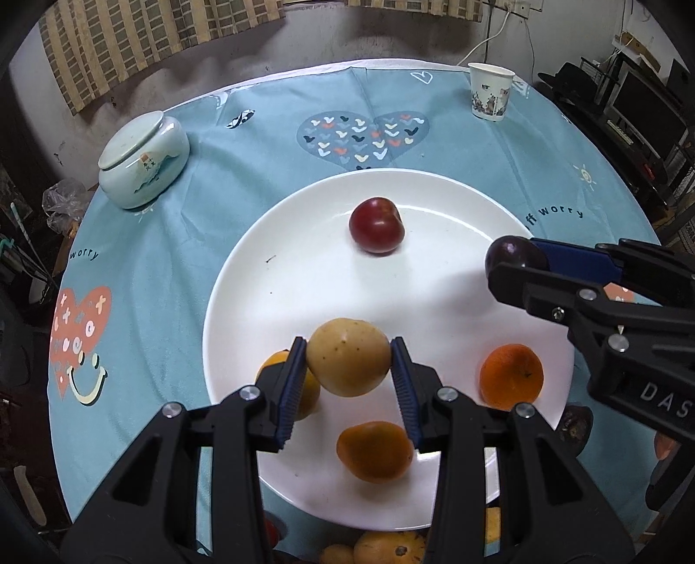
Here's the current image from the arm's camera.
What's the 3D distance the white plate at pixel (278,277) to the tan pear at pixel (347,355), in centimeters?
11.1 centimetres
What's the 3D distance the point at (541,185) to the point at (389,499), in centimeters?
34.1 centimetres
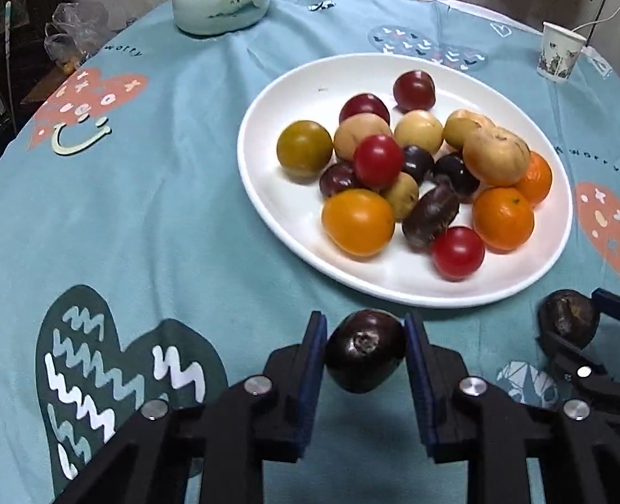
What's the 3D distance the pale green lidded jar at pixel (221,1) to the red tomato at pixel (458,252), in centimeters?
39.2 centimetres
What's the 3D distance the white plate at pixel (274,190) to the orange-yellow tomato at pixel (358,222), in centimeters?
6.9 centimetres
